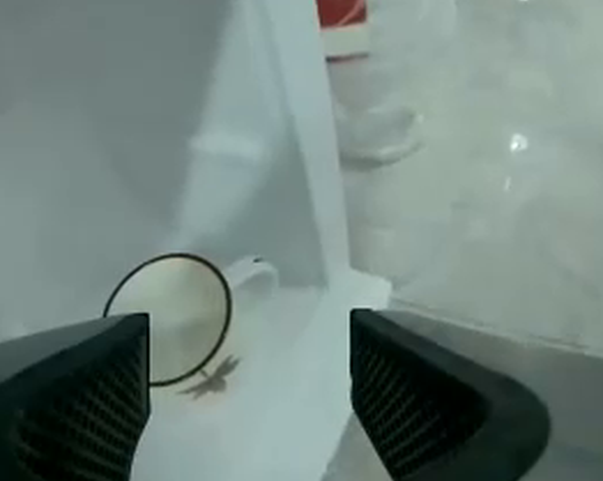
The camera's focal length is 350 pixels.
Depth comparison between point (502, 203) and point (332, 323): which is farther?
The farther one is point (502, 203).
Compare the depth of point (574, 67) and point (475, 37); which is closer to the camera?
Should be point (574, 67).
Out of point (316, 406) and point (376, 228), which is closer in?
Point (316, 406) is closer to the camera.
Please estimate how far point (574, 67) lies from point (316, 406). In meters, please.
Just about 0.737 m.
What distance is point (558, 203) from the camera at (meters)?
That's 0.384 m.
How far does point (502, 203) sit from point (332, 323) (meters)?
My estimate is 0.262 m.
